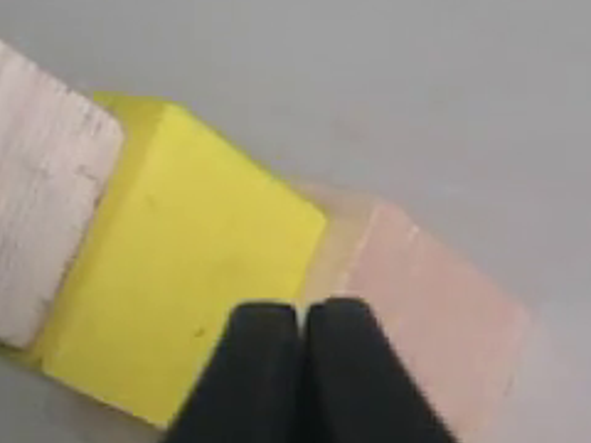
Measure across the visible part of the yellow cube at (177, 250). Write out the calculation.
Physical size ≈ 5.8 cm
Edges: (120, 410), (218, 136)
Size in pixels = √((218 − 120)² + (410 − 136)²) = 291 px
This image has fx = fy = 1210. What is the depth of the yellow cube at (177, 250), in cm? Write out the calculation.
Depth = focal length × physical size ÷ size in pixels = 1210 × 5.8 ÷ 291 = 24.1 cm
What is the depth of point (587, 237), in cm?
33.9
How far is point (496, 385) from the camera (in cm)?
32.2
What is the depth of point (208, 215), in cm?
25.3
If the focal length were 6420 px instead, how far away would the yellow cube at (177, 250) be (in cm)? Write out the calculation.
Depth = focal length × physical size ÷ size in pixels = 6420 × 5.8 ÷ 291 = 128.0 cm
